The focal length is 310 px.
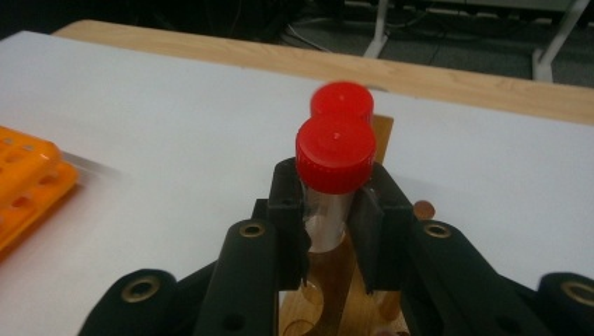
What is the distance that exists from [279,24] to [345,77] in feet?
4.959

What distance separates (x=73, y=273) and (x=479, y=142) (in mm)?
327

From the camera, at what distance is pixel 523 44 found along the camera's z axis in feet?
4.960

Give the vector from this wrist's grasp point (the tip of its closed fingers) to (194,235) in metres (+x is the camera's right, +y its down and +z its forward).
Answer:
(-0.082, 0.042, 0.105)

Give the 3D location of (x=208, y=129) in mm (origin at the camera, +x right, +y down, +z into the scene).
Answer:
(-85, -37, 294)

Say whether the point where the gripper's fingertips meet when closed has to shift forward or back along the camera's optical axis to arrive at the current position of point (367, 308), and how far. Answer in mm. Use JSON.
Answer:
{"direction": "forward", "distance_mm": 50}

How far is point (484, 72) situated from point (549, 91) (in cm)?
126.5

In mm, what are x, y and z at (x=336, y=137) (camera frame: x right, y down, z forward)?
(9, -6, 66)

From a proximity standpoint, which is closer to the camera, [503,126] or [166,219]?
[166,219]

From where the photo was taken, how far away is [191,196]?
9.50 inches

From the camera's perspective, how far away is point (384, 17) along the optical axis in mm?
1469

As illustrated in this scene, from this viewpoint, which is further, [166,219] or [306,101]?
[306,101]

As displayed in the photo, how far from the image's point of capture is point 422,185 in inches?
9.22

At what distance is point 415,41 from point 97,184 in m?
1.708

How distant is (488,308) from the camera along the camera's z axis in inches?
1.89

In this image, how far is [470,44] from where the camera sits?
1.549 metres

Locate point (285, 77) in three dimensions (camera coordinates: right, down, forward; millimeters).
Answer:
(-13, -102, 345)

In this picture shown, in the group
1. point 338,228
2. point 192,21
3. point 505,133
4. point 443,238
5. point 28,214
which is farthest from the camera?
point 192,21

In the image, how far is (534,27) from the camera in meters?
1.602

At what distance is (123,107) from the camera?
32.8 centimetres

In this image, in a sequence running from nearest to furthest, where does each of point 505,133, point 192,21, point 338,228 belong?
point 338,228 < point 505,133 < point 192,21

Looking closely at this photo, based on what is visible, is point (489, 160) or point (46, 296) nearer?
point (46, 296)

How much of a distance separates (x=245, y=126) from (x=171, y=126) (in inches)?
2.96

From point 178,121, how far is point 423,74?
0.286m

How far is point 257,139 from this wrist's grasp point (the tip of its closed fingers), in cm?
17.7

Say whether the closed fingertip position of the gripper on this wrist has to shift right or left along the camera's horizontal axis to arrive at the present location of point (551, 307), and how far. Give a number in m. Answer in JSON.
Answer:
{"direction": "right", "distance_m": 0.037}

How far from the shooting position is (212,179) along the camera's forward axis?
9.90 inches
